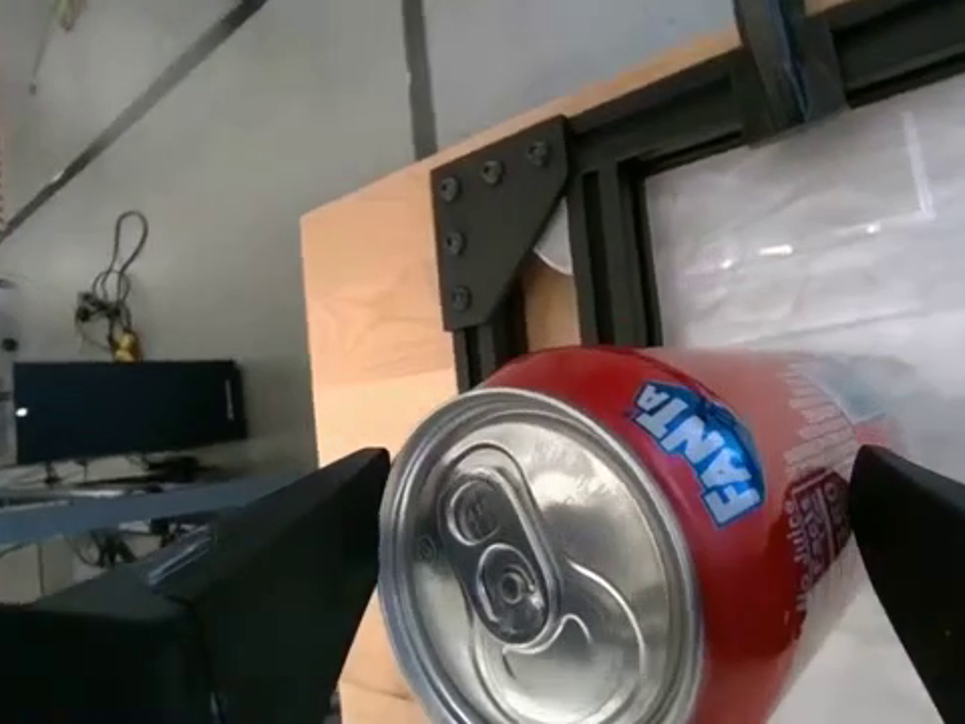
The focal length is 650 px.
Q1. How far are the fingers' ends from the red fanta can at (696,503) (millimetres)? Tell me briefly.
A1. 30mm, roughly.

